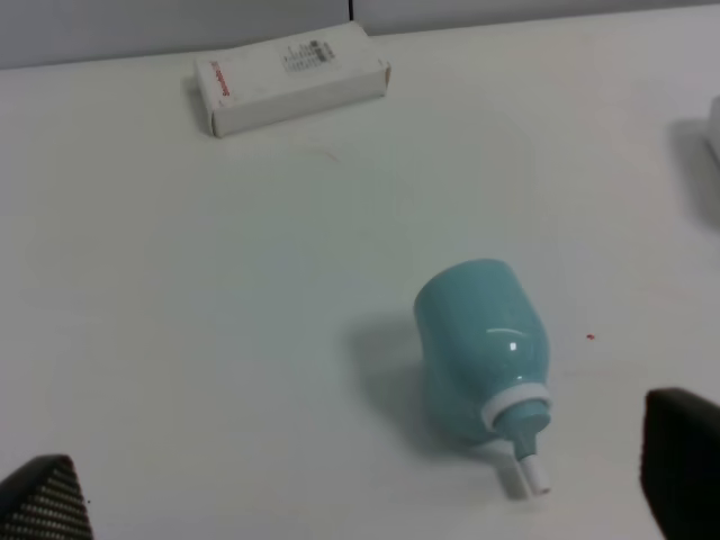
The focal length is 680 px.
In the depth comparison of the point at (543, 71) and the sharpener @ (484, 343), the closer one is the sharpener @ (484, 343).
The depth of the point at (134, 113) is 0.60 m.
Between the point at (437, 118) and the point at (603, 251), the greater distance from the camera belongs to the point at (437, 118).
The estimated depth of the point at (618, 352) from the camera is 0.43 m.
